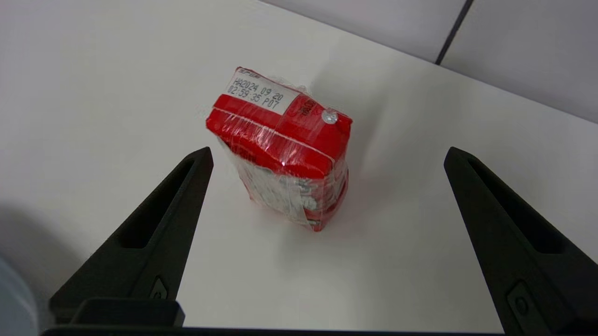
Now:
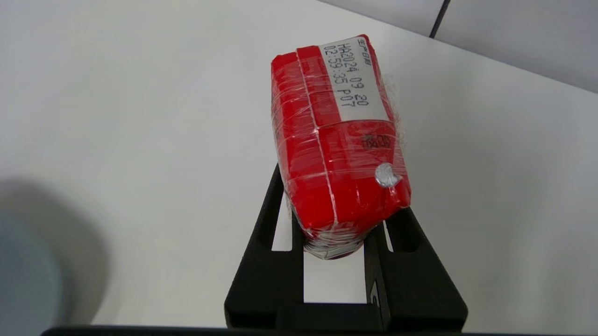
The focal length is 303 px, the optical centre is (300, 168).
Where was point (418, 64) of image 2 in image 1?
[422, 90]
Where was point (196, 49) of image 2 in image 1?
[199, 70]
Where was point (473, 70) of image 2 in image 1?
[477, 97]
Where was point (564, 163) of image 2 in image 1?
[569, 196]
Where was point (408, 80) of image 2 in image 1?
[412, 107]
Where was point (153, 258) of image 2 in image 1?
hidden
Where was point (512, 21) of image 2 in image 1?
[517, 52]
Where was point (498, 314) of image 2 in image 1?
out of view
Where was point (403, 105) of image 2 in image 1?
[407, 132]
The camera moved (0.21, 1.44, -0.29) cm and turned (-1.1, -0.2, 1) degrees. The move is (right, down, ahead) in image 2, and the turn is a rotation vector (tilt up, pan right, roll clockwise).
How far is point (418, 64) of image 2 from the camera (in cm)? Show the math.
In image 1: (422, 90)
Lens distortion: small
Corrected for the turn = (422, 90) rotated by (1.1, 0.2, -1) degrees = (422, 82)
Parallax in y = 82 - 64 = 18 px
Pixels from centre = 82 - 168 = -86 px
Depth = (focal length * move down - pixels from centre * move ahead) / parallax = (303 * 1.44 - (-86) * (-0.29)) / 18 = (436.32 - 24.94) / 18 = 411.38 / 18 = 22.9 cm
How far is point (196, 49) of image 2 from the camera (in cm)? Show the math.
In image 1: (199, 70)
Lens distortion: small
Corrected for the turn = (199, 70) rotated by (1.1, 0.2, -1) degrees = (198, 65)
Parallax in y = 65 - 49 = 16 px
Pixels from centre = 65 - 168 = -103 px
Depth = (focal length * move down - pixels from centre * move ahead) / parallax = (303 * 1.44 - (-103) * (-0.29)) / 16 = (436.32 - 29.87) / 16 = 406.45 / 16 = 25.4 cm
